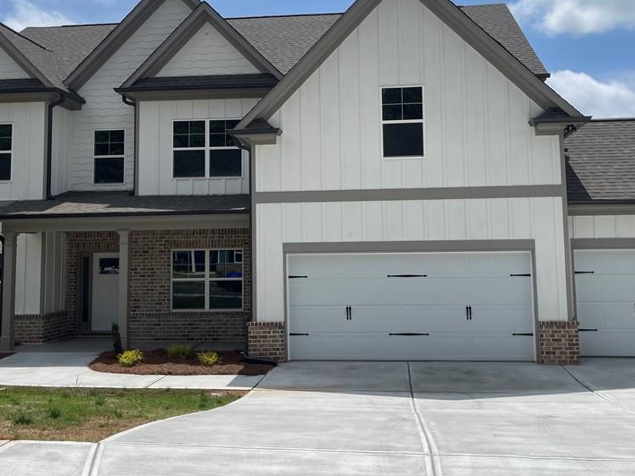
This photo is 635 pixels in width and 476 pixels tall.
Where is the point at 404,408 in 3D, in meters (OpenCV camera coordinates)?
(1.27, 2.47, 9.87)

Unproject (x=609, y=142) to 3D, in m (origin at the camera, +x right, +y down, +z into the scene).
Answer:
(7.13, -2.33, 16.20)

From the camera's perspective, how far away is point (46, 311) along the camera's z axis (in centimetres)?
1691

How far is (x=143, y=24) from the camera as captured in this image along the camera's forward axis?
717 inches

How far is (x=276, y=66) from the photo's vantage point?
16951 mm

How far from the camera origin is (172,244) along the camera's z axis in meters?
17.1

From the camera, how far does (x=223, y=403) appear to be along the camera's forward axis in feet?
34.0

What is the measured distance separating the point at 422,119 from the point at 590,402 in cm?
636

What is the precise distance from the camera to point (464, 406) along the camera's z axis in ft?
32.9

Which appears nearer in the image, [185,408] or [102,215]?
[185,408]

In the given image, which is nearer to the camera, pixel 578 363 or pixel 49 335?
pixel 578 363

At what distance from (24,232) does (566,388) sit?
40.3 ft

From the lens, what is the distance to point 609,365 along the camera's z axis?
13311 mm

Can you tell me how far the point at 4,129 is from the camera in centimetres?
1726

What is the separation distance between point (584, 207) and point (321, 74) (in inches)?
242

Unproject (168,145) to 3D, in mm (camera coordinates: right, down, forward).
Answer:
(-3854, -2387, 17056)

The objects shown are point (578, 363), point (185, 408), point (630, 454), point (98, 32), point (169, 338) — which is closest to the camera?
point (630, 454)

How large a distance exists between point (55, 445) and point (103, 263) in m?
11.5

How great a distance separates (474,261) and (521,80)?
3.84 meters

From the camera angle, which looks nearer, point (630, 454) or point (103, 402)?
point (630, 454)

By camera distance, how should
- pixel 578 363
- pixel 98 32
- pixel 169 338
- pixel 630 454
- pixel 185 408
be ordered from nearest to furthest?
pixel 630 454 < pixel 185 408 < pixel 578 363 < pixel 169 338 < pixel 98 32

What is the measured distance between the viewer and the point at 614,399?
10638 millimetres

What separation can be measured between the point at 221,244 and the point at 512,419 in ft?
31.1
